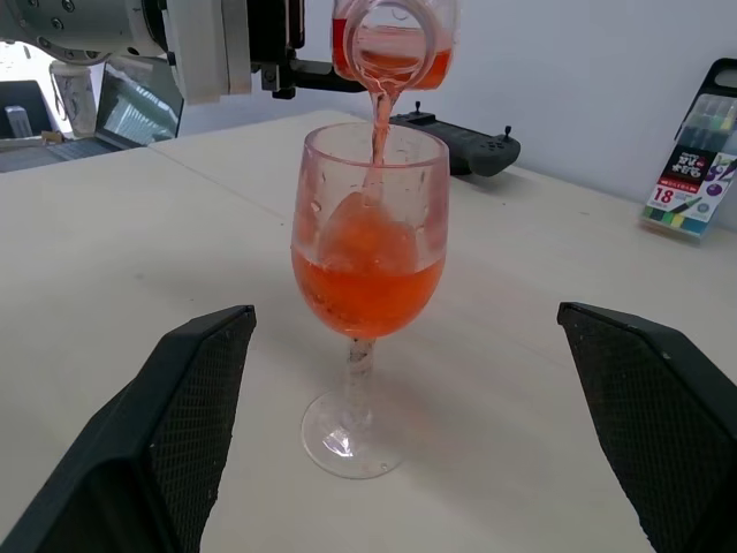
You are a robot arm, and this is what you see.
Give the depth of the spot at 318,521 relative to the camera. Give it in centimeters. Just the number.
22.1
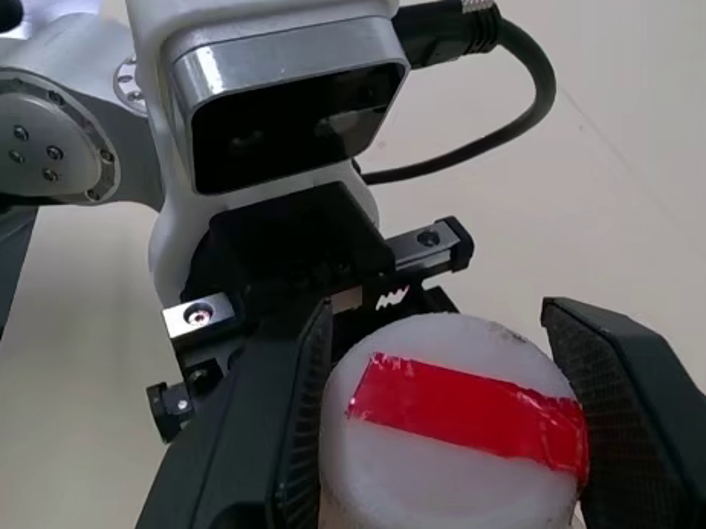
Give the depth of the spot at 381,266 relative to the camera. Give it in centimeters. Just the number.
14.3
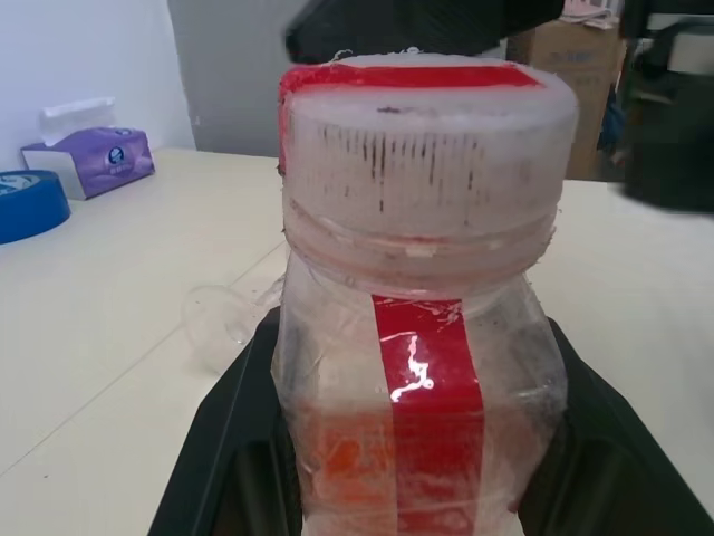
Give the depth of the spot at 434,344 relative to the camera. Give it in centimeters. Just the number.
5.9
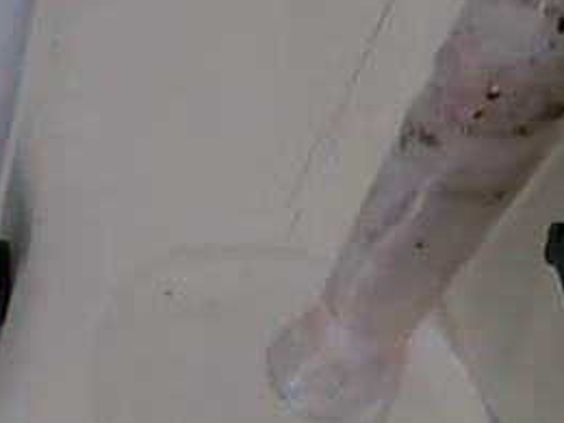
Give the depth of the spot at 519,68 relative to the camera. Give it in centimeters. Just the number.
9.9
